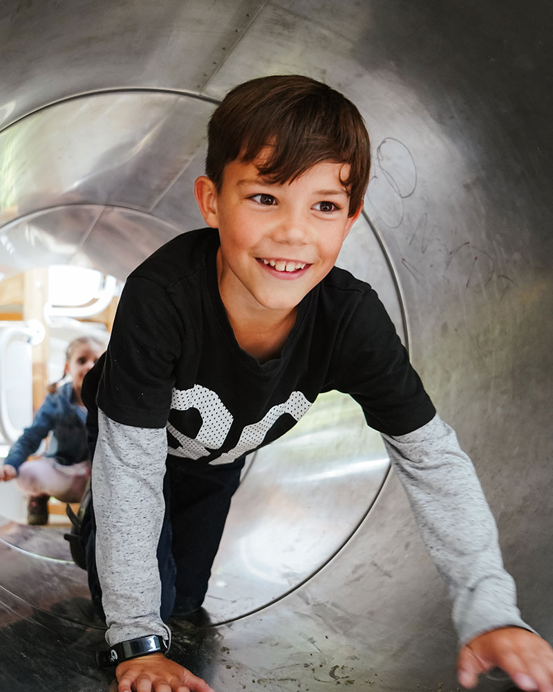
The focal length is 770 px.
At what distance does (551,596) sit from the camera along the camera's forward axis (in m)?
1.09

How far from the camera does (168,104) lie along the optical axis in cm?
146

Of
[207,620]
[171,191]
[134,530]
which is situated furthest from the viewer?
[171,191]

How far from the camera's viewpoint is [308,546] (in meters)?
1.54

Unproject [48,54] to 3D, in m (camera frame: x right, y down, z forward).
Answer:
(-0.35, -0.44, 1.16)

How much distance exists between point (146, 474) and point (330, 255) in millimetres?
349

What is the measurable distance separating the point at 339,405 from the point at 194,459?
49 cm

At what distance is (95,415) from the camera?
3.82 feet

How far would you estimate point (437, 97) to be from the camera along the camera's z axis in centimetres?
123

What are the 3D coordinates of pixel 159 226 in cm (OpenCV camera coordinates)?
(-26, -27, 172)

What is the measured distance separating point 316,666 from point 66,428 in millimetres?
1058

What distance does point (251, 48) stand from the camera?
51.7 inches

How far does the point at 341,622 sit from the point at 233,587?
1.03 ft

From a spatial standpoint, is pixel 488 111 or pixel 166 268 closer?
pixel 166 268

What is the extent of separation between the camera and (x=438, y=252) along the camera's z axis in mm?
1358

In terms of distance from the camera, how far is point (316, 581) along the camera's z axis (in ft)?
4.75

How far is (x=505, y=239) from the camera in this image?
124 cm

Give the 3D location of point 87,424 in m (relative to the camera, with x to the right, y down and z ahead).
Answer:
(-0.30, 0.12, 1.20)

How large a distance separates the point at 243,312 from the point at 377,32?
539mm

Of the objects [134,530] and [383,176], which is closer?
[134,530]

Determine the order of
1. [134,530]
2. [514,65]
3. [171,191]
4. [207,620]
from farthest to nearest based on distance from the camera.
[171,191] > [207,620] > [514,65] > [134,530]

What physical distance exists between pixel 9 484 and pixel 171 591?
793 mm

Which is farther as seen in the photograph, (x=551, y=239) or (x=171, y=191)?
(x=171, y=191)
